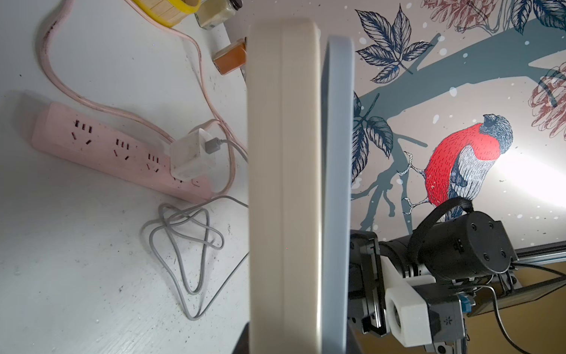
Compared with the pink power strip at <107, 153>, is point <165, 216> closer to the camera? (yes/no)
no
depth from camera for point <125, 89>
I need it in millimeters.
The depth is 374 mm.
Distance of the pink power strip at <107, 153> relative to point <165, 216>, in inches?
Approximately 4.6 in.
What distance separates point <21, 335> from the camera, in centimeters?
The depth is 20.6 cm.
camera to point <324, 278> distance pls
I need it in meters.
It's about 0.070 m away.
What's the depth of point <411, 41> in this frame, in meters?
Roughly 0.698 m.
